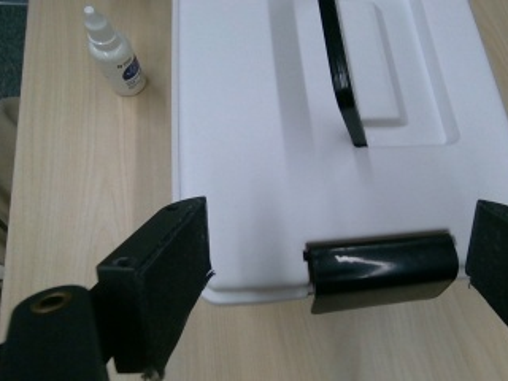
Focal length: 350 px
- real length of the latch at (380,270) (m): 0.067
